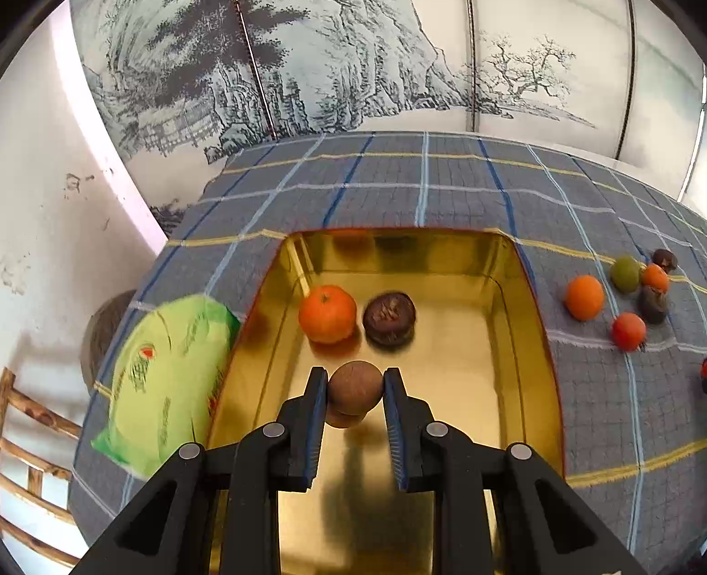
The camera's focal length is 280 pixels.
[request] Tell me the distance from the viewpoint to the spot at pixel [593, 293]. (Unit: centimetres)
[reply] 16.2 cm
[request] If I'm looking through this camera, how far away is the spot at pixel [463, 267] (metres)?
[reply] 0.219 m
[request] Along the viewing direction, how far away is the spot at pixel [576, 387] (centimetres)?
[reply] 14.6 cm
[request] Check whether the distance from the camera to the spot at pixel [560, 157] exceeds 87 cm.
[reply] No
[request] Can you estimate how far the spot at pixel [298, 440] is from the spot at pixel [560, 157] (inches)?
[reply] 24.1 in
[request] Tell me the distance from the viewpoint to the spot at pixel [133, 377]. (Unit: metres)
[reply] 0.124 m
